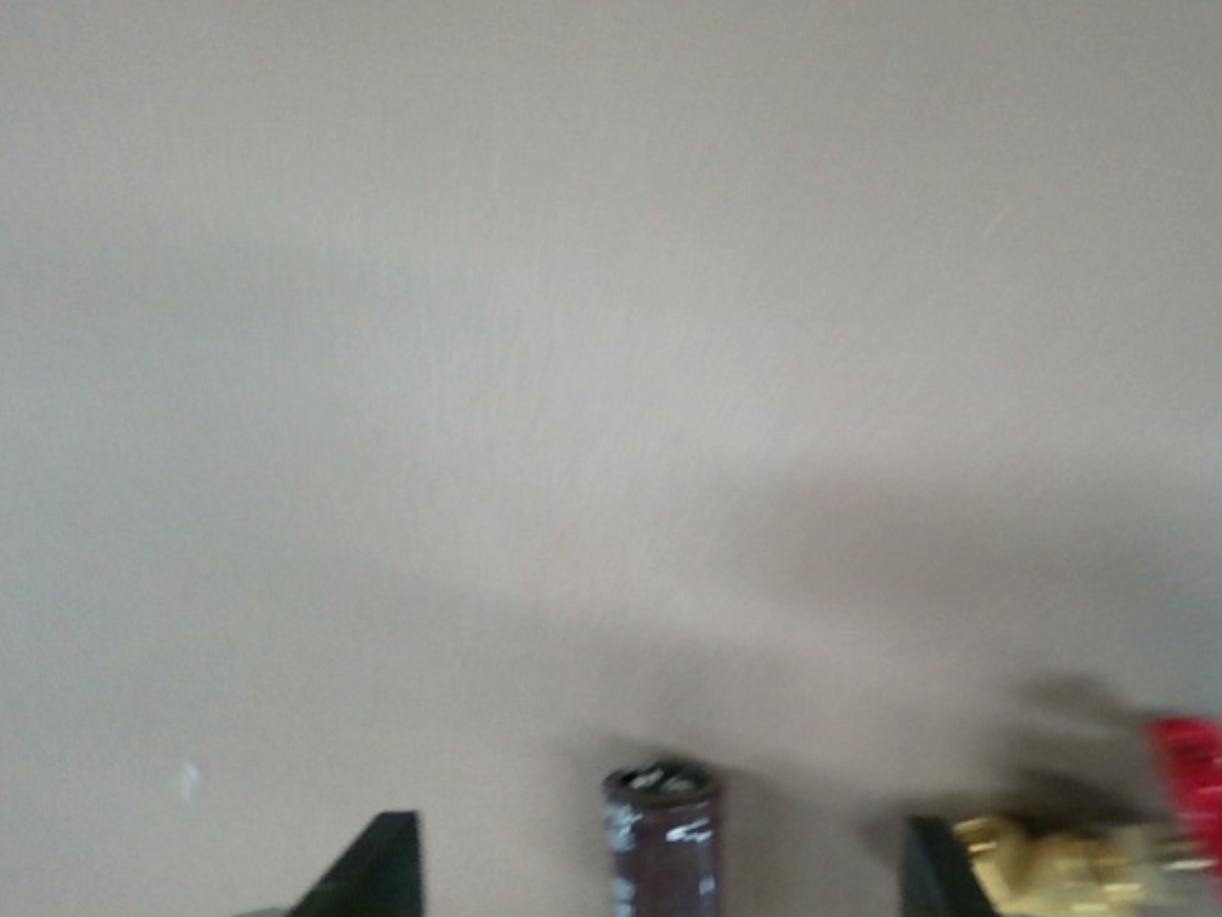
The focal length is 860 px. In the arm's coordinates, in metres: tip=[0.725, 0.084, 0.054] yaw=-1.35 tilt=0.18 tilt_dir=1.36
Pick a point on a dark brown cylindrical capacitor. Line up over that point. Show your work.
Dark brown cylindrical capacitor: at (667, 802)
Going straight down, the gripper lands at: (690, 816)
Error right in the picture ≈ -0.005 m
Error up in the picture ≈ 0.003 m
Picture right, in the arm's axes = (cos(yaw), sin(yaw)) = (cos(-1.35), sin(-1.35)) = (0.219, -0.976)
Picture up, in the arm's axes = (-sin(yaw), cos(yaw)) = (0.976, 0.219)
Move = error right · picture right + error up · picture up = -0.005 · (0.219, -0.976) + 0.003 · (0.976, 0.219) = (0.002, 0.006) m
Goal = tip + move = (0.725, 0.084) + (0.002, 0.006) = (0.727, 0.090) m
Distance to move = √(0.002² + 0.006²) = 0.006 m
Lined up already (within 0.02 m)? 0.006 < 0.02, so yes
